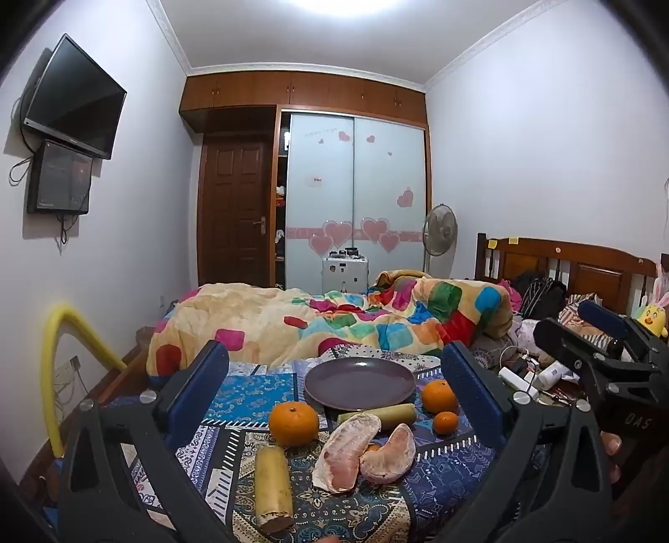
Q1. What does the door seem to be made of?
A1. The door seems to be made of dark brown wood.

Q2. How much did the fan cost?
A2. Can't tell from a photo.

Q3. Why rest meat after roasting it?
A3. Resting lets the juices settle back through the meat, so less runs out when it's cut.

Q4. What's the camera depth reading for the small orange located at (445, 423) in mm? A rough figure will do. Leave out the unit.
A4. 273

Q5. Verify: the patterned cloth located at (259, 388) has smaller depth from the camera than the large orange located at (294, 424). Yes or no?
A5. No

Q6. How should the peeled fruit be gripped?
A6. Hold it gently with light pressure so the soft flesh isn't crushed.

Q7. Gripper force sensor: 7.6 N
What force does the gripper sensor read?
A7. The gripper force sensor reads 7.6 N.

